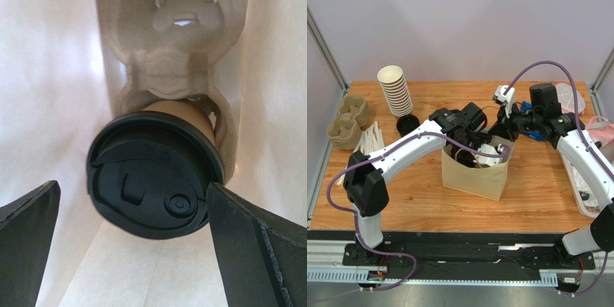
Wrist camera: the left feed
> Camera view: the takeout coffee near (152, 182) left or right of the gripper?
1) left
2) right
2)
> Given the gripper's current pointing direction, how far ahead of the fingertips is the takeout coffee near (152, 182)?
0.9 cm
